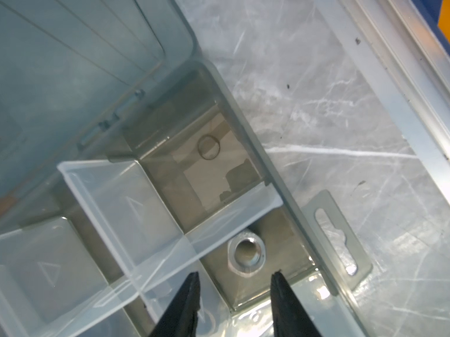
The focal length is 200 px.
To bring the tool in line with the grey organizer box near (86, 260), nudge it left.
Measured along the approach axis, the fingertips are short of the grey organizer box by 40 mm.
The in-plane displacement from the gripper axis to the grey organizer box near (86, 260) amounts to 112 mm to the left and 33 mm down.
